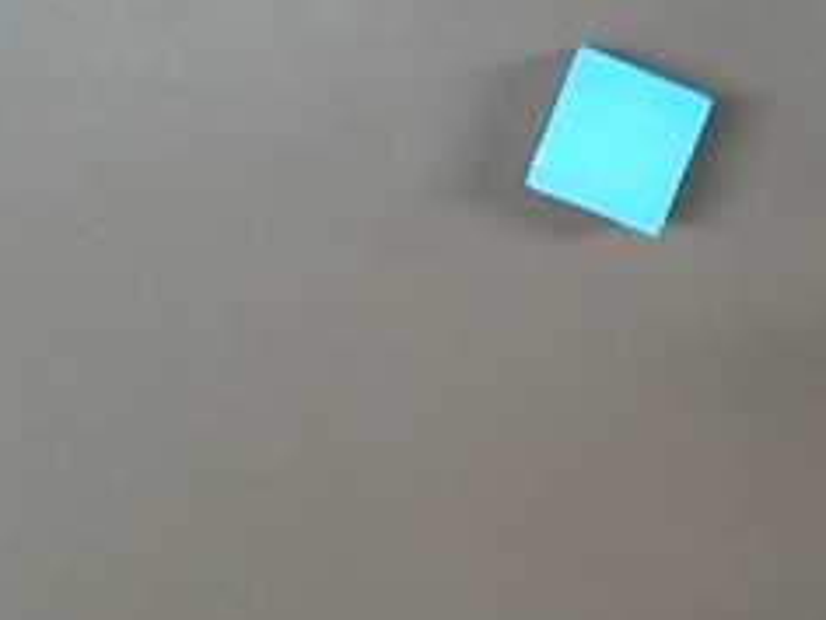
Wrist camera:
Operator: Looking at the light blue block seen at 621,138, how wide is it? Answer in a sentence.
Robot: From the image, the width of the light blue block seen at 621,138 is estimated at 5.7 centimeters.
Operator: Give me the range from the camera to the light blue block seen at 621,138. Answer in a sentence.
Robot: The light blue block seen at 621,138 lies at roughly 55.4 centimeters from the camera.
